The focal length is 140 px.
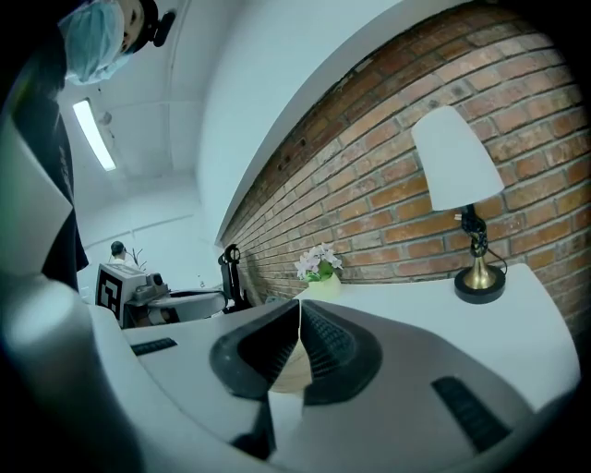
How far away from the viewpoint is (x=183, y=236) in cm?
217.5

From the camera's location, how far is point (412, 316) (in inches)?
9.40

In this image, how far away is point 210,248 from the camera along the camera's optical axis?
239.8 cm

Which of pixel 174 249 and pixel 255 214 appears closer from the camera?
pixel 255 214

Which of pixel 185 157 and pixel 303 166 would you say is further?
pixel 185 157

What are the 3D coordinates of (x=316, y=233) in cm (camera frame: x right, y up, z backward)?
(7.9, 0.2, -62.8)

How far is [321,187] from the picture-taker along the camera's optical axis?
0.541 metres

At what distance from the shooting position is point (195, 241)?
2280 millimetres

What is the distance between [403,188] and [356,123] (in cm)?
25.5

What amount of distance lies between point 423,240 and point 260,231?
974mm

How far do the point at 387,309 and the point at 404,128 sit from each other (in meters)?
0.492

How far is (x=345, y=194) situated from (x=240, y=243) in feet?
4.550

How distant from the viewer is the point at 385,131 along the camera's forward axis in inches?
12.24

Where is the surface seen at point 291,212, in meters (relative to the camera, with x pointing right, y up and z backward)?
(-0.040, 0.113, -0.721)

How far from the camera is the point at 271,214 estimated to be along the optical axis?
2.845 feet

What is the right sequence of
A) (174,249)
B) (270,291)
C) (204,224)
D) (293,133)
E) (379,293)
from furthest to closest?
(204,224)
(174,249)
(270,291)
(293,133)
(379,293)

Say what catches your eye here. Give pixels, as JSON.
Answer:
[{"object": "tan box", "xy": [288, 369]}]

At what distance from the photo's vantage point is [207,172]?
4.846ft
